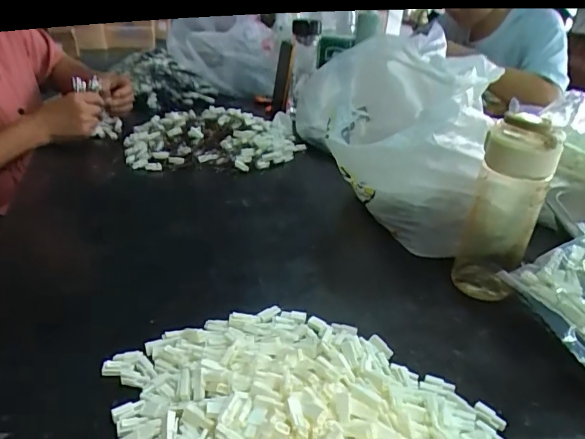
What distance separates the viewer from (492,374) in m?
0.44

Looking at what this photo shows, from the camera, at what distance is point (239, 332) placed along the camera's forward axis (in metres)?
0.44

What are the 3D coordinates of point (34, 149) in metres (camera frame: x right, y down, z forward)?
(-0.493, -0.133, 0.905)

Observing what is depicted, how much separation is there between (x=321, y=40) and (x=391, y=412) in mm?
906

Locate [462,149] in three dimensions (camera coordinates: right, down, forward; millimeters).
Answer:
(203, -84, 564)

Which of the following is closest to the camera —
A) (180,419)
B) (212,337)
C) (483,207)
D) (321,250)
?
(180,419)

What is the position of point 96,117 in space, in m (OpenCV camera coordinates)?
(-0.398, -0.208, 0.965)

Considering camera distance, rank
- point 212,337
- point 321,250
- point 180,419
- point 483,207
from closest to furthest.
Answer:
point 180,419, point 212,337, point 483,207, point 321,250

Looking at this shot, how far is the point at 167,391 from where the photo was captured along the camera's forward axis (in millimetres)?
384

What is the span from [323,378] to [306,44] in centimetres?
89.4

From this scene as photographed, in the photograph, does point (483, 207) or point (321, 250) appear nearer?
point (483, 207)

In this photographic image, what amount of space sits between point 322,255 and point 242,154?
340mm

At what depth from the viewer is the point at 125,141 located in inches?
36.85

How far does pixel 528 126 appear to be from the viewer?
472 mm

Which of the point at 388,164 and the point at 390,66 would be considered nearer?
the point at 388,164

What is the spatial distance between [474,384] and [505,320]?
119 millimetres

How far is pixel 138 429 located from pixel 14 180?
81.9 cm

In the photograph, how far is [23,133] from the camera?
862 mm

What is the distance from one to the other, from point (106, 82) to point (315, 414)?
930mm

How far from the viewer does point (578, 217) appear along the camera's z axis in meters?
0.62

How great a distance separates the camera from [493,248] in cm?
56.8

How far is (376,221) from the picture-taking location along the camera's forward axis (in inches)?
27.68

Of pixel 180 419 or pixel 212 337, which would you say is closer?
pixel 180 419
